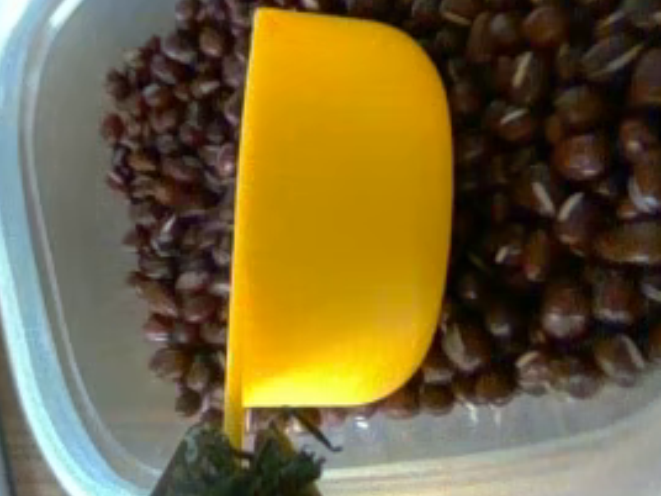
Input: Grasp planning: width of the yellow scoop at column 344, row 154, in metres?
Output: 0.030
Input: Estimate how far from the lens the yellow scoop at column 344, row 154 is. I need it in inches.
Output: 4.2
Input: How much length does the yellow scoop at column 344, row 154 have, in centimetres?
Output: 5.6
